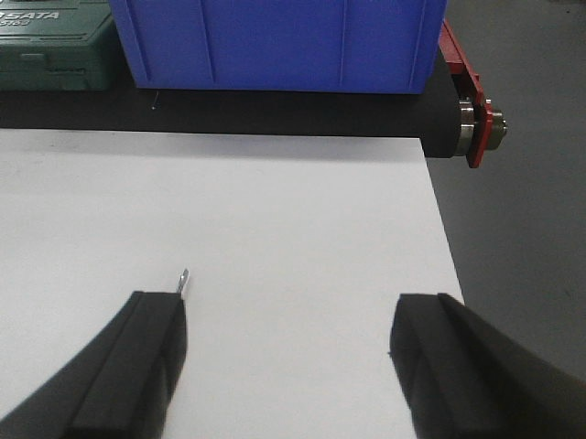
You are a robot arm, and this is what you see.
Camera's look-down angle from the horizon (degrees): 43
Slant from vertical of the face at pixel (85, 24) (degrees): 89
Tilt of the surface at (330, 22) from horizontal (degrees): 86
